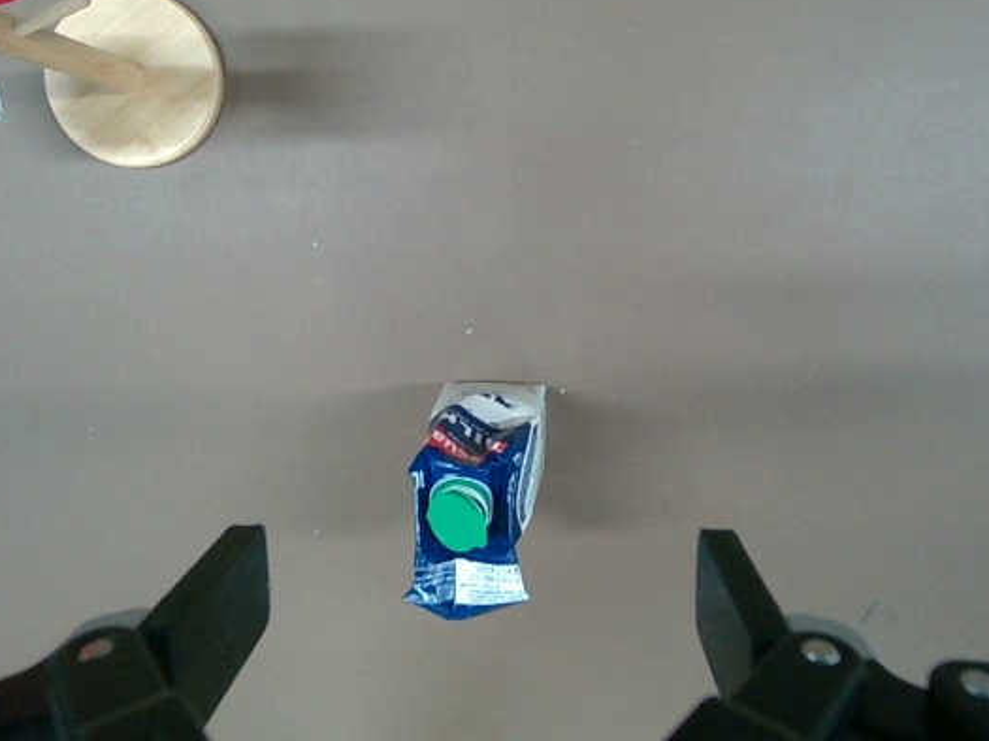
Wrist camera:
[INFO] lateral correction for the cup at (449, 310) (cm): no cup in view
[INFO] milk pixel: (470, 500)
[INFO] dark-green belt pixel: no dark-green belt in this image
